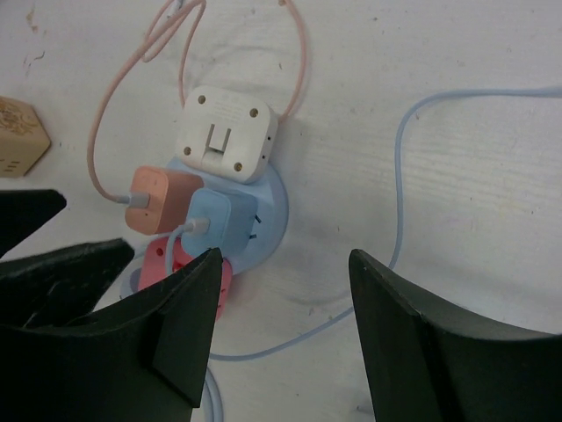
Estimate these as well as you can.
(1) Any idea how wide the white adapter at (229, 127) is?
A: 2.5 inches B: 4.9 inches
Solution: A
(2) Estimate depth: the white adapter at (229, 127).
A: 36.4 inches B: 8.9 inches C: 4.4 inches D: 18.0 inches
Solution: B
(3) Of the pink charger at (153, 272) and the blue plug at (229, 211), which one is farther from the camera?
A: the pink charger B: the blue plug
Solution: A
